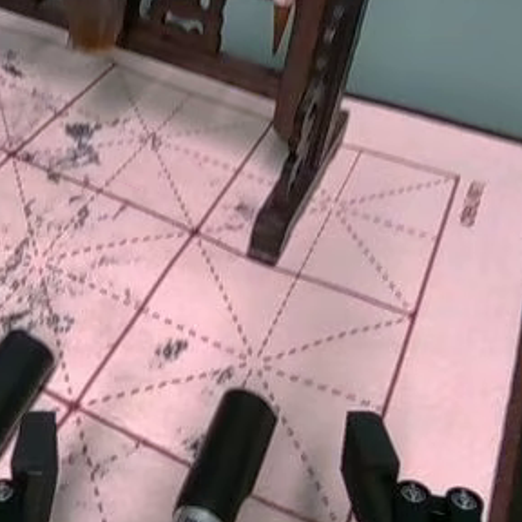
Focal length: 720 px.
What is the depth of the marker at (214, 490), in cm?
21.6
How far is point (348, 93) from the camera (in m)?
0.40
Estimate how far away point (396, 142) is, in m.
0.37
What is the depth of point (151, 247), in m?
0.31
